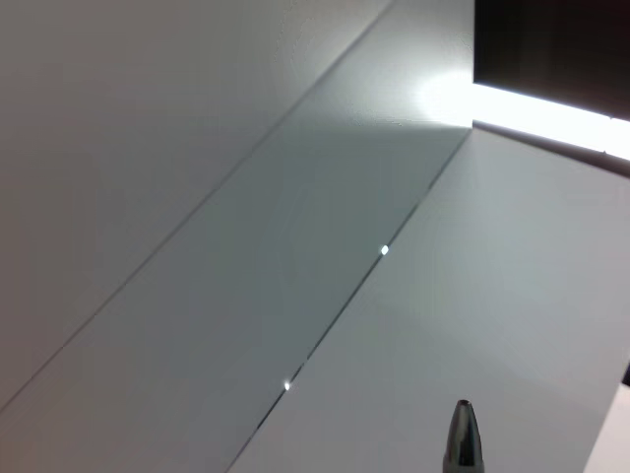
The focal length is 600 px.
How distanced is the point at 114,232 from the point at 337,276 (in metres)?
0.473

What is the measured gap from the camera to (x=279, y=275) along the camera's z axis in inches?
31.47

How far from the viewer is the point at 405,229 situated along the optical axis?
40.36 inches

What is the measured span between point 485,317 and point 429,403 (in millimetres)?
160

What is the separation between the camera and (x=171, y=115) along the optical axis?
1.761 feet

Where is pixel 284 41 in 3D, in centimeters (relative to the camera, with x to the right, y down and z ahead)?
(-2.5, -20.8, 63.6)

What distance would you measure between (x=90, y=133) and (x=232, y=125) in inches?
6.81

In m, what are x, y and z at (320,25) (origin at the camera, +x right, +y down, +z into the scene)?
(0.014, -0.242, 0.681)

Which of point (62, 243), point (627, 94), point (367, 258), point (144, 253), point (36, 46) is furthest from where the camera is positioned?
point (627, 94)

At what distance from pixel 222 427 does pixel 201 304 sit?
22.9 centimetres

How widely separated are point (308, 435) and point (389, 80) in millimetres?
522

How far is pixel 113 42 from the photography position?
459 mm

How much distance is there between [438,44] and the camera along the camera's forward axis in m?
0.975

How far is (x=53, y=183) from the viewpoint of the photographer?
45.9cm

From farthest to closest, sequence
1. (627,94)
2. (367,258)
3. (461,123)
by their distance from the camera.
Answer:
(627,94), (461,123), (367,258)

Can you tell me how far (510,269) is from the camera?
94.6cm

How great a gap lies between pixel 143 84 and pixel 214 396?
0.428 metres

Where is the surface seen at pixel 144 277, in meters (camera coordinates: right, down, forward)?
(-0.159, 0.037, 0.582)

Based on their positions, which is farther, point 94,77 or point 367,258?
point 367,258

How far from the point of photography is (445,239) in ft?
3.282

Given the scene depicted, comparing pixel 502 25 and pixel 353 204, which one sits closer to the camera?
pixel 353 204

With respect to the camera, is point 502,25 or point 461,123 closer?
point 461,123

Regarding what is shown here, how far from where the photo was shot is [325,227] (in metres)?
0.863
